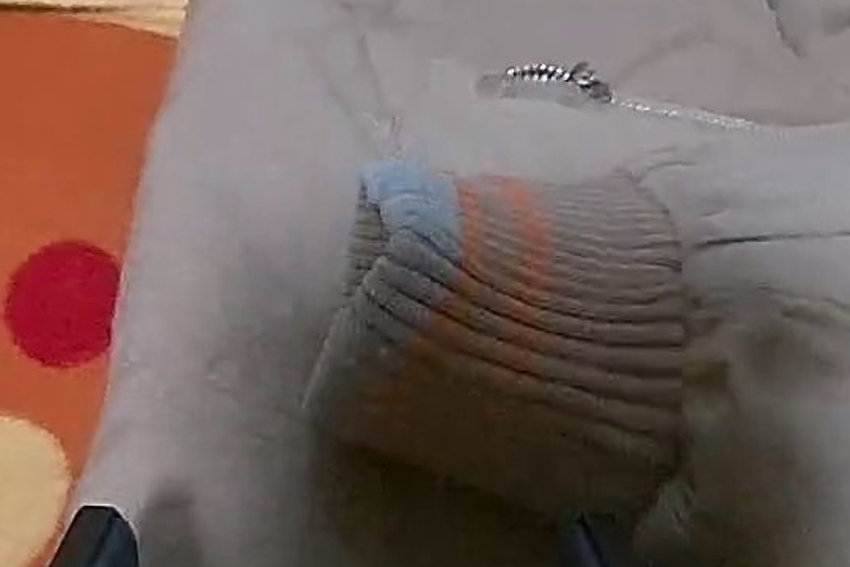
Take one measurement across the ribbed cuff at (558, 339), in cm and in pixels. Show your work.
Physical size ≈ 4.8 cm
Edges: (346, 290), (686, 369)
Size in pixels = sqrt((686 - 346)^2 + (369 - 290)^2) = 349 px
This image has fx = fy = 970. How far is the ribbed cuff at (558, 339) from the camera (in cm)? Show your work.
Depth = focal length * physical size / size in pixels = 970 * 4.8 / 349 = 13.3 cm
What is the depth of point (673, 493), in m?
0.126
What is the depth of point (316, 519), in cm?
13.6
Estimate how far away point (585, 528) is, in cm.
11.3
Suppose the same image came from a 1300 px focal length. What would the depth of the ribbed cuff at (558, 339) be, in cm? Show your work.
Depth = focal length * physical size / size in pixels = 1300 * 4.8 / 349 = 17.9 cm
